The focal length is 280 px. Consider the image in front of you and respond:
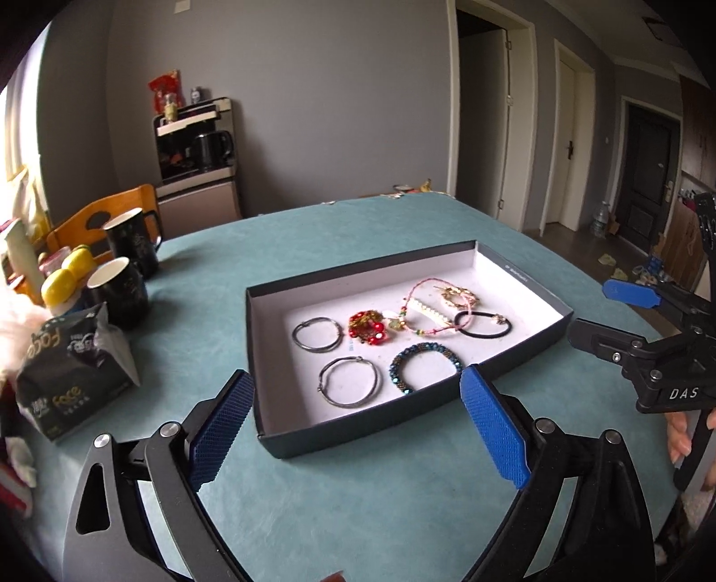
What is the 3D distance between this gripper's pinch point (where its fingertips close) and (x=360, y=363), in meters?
0.11

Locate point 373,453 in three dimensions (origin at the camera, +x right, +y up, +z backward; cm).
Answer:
(1.1, -10.9, -16.9)

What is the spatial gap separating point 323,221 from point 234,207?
0.68 meters

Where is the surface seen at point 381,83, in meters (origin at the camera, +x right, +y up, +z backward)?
(0.128, 1.166, -1.180)

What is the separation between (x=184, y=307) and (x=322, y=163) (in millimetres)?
1274

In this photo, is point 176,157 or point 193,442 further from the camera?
point 176,157

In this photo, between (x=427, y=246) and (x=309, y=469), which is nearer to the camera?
(x=309, y=469)

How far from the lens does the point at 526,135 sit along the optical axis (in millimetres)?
1702

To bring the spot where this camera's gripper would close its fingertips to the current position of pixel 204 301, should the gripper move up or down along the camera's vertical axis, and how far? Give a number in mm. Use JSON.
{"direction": "up", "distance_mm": 29}

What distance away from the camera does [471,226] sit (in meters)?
0.49

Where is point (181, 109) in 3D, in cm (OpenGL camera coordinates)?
(-82.5, 87.3, -86.6)

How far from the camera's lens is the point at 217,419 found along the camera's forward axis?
7.6 centimetres

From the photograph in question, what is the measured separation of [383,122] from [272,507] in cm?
164.0

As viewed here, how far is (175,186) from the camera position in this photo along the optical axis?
855 millimetres

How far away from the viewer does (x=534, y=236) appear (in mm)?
2260

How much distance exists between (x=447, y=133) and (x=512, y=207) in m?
1.11

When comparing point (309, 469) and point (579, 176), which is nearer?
point (309, 469)

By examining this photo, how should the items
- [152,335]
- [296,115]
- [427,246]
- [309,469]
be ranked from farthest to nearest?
[296,115], [427,246], [152,335], [309,469]

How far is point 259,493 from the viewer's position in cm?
14.2

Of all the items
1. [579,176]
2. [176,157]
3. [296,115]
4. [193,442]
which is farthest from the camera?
[579,176]

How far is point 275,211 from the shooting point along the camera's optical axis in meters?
1.41

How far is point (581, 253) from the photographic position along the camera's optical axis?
2.03 m

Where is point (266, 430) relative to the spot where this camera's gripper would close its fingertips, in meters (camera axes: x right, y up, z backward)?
(-0.063, -0.058, -0.036)

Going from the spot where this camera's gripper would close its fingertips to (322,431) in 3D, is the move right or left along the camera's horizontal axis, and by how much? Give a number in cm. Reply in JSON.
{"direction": "left", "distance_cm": 2.1}

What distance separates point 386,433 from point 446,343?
0.11 meters

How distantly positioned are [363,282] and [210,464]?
26.2 centimetres

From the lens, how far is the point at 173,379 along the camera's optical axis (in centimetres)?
21.9
